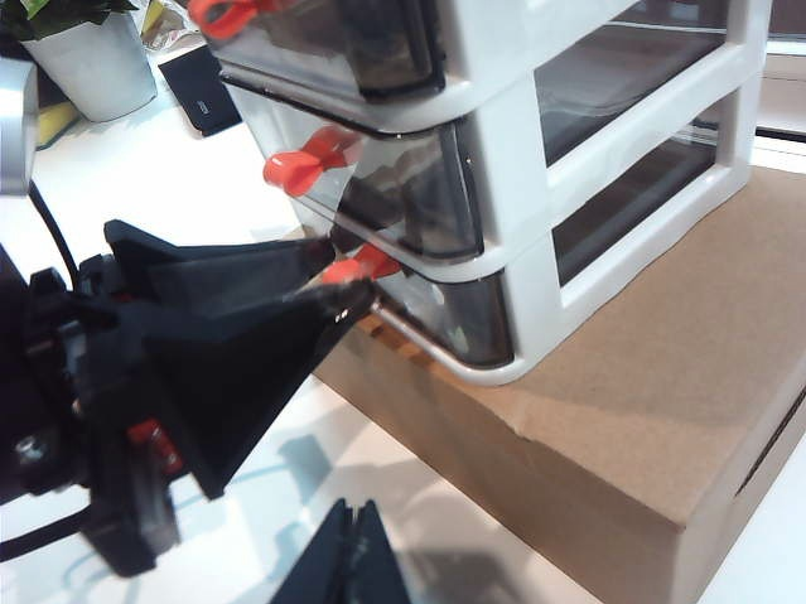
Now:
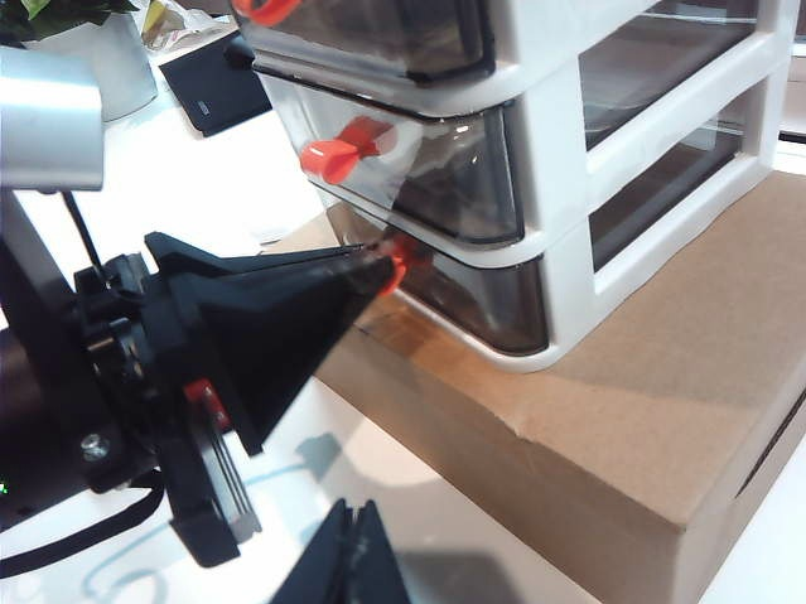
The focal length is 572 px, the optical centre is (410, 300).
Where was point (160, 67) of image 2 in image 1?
[160, 67]
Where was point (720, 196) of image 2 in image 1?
[695, 206]
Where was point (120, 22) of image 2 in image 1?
[119, 21]
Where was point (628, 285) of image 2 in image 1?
[599, 296]
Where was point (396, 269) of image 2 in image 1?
moved
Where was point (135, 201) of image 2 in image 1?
[131, 201]
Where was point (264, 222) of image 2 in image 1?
[256, 224]
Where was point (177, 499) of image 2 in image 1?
moved
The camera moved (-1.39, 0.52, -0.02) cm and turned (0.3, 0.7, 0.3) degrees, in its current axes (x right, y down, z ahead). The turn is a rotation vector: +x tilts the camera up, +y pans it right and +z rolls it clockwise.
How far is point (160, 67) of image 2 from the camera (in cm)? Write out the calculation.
Same point in image 1: (160, 67)
Lens distortion: small
Without the rotation = (160, 67) rotated by (-0.3, -0.7, -0.3) degrees = (151, 71)
Shift in x = 151 − 160 = -9 px, too small to triangulate
Depth by eye ≈ 94.2 cm
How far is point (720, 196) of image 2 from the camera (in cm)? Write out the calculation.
Same point in image 1: (695, 206)
Lens distortion: small
Without the rotation = (695, 206) rotated by (-0.3, -0.7, -0.3) degrees = (686, 208)
Shift in x = 686 − 720 = -34 px
Pixels from centre = 686 − 410 = 276 px
Depth = (focal length × move right − pixels from centre × move ahead) ÷ shift = (572 × (-1.39) − 276 × (-0.02)) ÷ (-34) = (-795.08 − (-5.52)) ÷ (-34) = -789.56 ÷ (-34) = 23.2 cm
